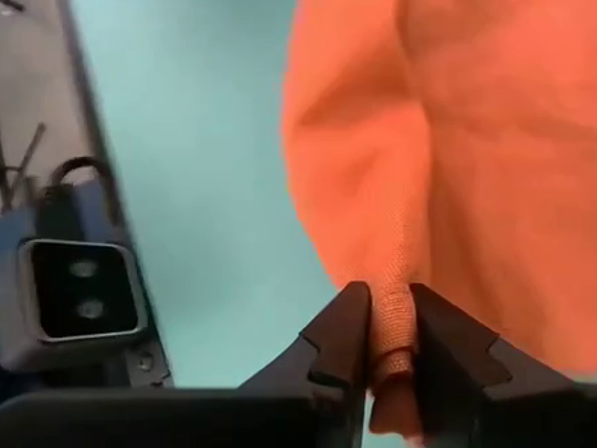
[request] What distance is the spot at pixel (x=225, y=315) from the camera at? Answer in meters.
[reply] 0.184 m
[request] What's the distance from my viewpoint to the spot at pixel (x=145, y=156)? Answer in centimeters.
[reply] 23.0 cm
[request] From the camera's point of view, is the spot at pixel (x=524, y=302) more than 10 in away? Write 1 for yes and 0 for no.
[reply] 0
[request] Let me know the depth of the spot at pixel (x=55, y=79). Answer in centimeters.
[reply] 195.3 cm
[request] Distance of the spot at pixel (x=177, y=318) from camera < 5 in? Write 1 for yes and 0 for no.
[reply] 0
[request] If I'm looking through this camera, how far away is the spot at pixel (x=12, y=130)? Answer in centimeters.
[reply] 207.6 cm
